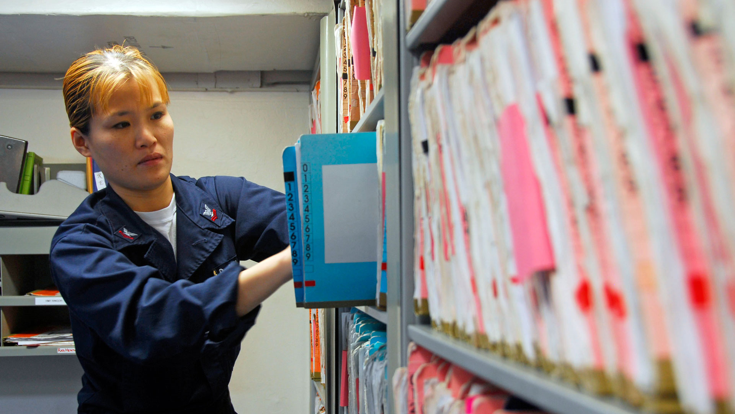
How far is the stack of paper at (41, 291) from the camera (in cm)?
222.7
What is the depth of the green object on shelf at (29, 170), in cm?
230.5
